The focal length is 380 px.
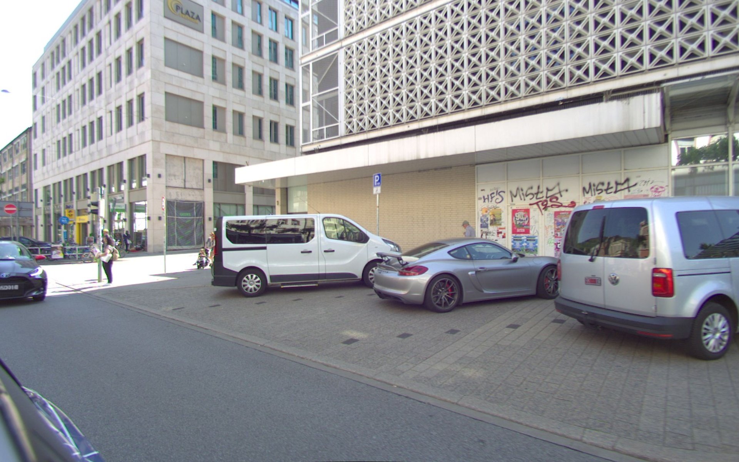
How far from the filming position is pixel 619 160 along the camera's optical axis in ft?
37.0

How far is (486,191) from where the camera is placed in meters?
13.8

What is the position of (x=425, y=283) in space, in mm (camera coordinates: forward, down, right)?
(6642, 912, 1065)

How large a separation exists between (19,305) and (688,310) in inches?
493

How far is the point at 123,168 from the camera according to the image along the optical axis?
33908mm

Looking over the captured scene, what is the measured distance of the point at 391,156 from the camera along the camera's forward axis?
13115 mm

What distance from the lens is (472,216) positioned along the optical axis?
14126mm

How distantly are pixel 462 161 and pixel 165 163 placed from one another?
2631 cm

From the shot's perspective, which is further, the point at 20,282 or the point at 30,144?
the point at 30,144

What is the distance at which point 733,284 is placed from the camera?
13.4ft

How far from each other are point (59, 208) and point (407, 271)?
55734 mm

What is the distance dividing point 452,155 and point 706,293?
27.4 feet

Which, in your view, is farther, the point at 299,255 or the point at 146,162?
the point at 146,162

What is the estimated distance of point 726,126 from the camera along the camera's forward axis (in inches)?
388

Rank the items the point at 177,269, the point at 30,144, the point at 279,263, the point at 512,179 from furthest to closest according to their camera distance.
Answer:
1. the point at 30,144
2. the point at 177,269
3. the point at 512,179
4. the point at 279,263

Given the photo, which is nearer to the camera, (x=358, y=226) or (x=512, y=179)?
(x=358, y=226)

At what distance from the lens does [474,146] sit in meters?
11.2

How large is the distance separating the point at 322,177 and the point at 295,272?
1038 cm

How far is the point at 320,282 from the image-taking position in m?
9.48

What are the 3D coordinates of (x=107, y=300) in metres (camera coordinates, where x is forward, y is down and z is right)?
(9.79, 1.76, -6.53)

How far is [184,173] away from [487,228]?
90.4 feet

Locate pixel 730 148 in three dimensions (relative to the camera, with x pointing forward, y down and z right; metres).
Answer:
(11.37, -2.35, 10.87)

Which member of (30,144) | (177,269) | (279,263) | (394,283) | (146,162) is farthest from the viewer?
(30,144)
